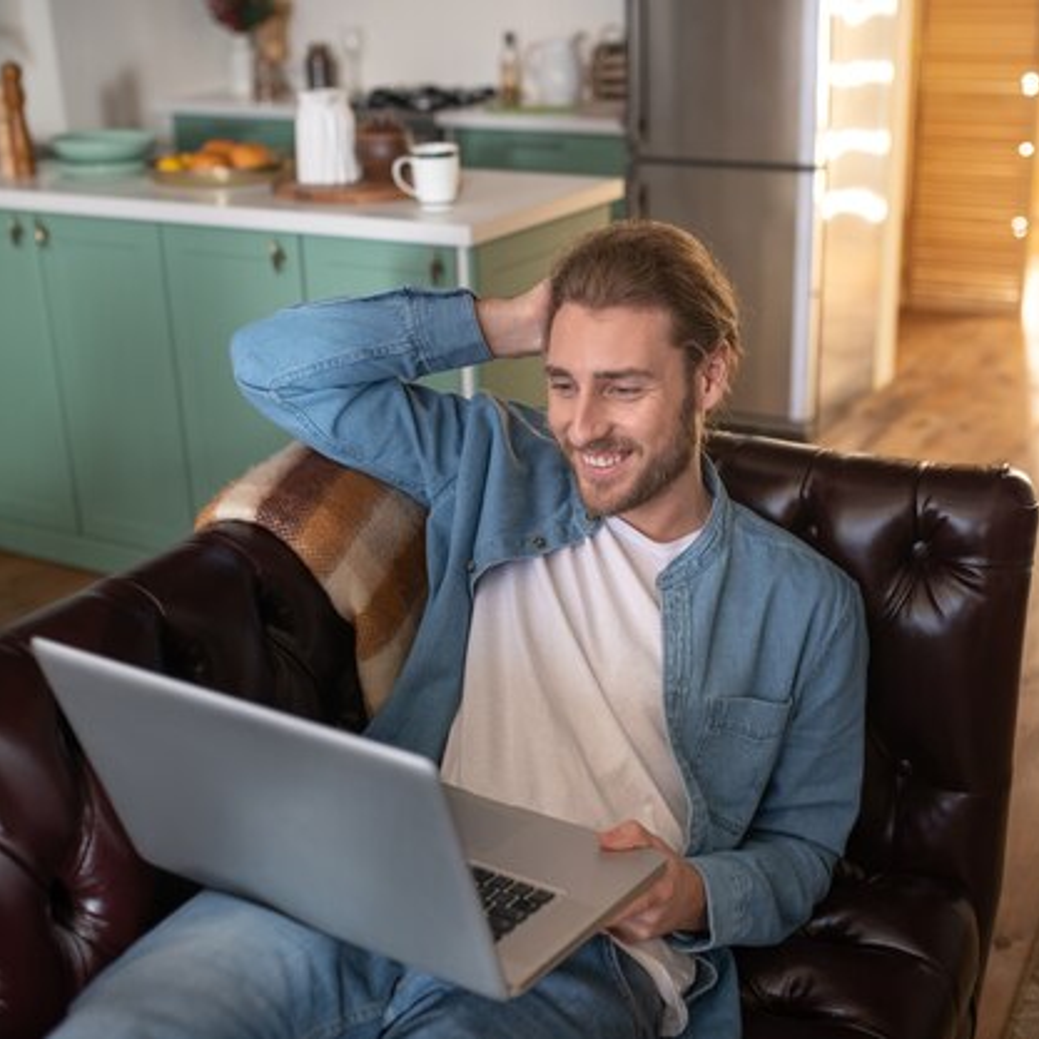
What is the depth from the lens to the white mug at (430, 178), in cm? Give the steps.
Edges: (391, 174), (460, 174)
Real size across the line of sight ≈ 14.3 cm
Size in pixels = 460 − 391 = 69 px
Focal length ≈ 1550 px
Distance = focal length × real size / size in pixels = 1550 × 14.3 / 69 = 321.2 cm
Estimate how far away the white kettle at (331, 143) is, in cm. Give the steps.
Edges: (325, 88), (328, 187)
Real size across the line of sight ≈ 21.2 cm
Size in pixels = √((328 − 325)² + (187 − 88)²) = 99 px
Distance = focal length × real size / size in pixels = 1550 × 21.2 / 99 = 331.9 cm
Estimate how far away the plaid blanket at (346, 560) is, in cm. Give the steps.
Edges: (213, 498), (393, 687)
Real size across the line of sight ≈ 29.6 cm
Size in pixels = √((393 − 213)² + (687 − 498)²) = 261 px
Distance = focal length × real size / size in pixels = 1550 × 29.6 / 261 = 175.8 cm
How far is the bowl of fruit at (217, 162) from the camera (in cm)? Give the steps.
Edges: (153, 163), (282, 162)
Real size across the line of sight ≈ 29.3 cm
Size in pixels = √((282 − 153)² + (163 − 162)²) = 129 px
Distance = focal length × real size / size in pixels = 1550 × 29.3 / 129 = 352.1 cm
